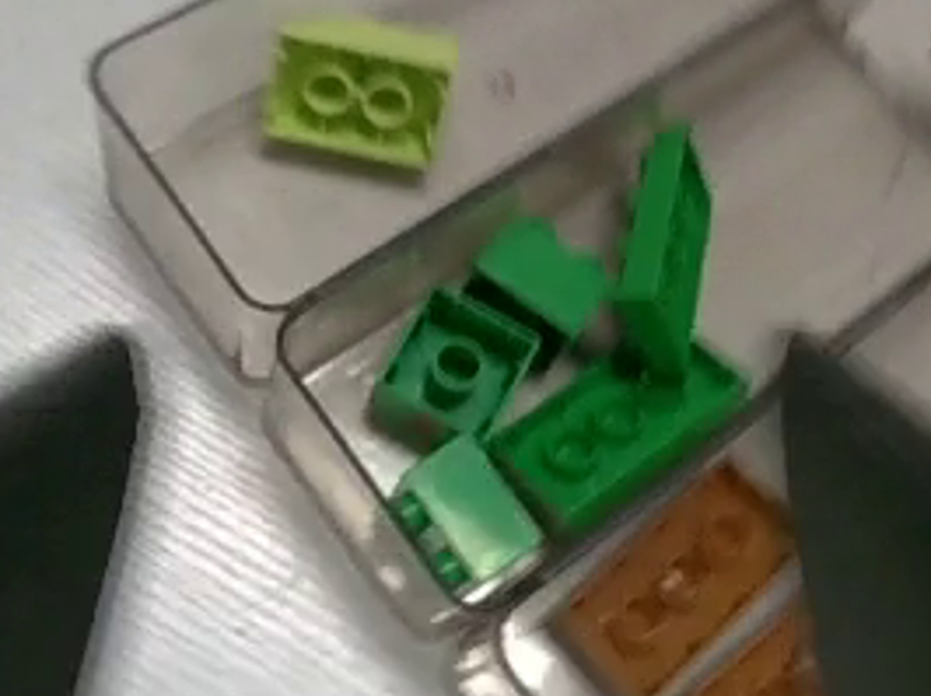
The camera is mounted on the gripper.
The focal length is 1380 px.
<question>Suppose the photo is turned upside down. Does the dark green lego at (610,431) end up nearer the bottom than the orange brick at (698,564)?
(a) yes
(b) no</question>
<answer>a</answer>
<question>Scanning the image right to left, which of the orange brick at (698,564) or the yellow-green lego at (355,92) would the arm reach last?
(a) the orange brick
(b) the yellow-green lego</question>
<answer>b</answer>
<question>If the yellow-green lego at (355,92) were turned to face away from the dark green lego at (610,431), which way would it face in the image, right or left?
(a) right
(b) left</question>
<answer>b</answer>
